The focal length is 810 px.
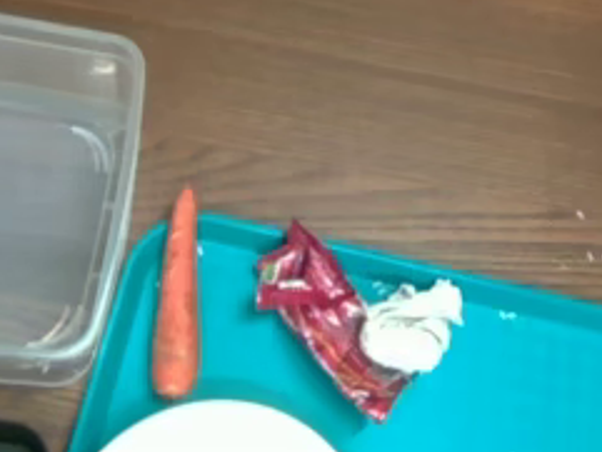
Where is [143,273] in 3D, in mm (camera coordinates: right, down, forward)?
(-98, 29, 530)

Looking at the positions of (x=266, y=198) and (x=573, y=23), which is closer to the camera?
(x=266, y=198)

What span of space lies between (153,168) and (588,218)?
1.051ft

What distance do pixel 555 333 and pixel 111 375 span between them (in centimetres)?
29.8

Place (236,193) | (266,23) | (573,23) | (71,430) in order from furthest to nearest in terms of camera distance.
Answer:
(573,23) > (266,23) > (236,193) > (71,430)

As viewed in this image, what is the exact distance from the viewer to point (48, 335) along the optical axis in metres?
0.515

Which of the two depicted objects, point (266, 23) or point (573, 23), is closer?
point (266, 23)

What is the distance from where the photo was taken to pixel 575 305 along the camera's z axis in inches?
22.13

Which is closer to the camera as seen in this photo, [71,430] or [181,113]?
[71,430]

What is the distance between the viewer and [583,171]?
2.004 feet

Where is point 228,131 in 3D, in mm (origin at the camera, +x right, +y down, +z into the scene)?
(-50, -67, 576)

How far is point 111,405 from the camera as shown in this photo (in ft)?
1.664

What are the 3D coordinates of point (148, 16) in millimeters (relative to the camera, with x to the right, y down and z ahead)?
(-110, -153, 592)

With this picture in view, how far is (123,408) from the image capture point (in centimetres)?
50.8

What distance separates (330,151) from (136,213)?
142 millimetres

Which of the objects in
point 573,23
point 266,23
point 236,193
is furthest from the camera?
point 573,23

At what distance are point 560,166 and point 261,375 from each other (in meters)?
0.277

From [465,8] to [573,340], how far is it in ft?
0.898

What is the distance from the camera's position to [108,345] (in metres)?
0.507

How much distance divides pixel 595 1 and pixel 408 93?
20.1 cm

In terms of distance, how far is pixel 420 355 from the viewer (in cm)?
51.0

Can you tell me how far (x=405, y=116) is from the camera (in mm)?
601

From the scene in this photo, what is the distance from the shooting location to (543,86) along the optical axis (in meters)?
0.628
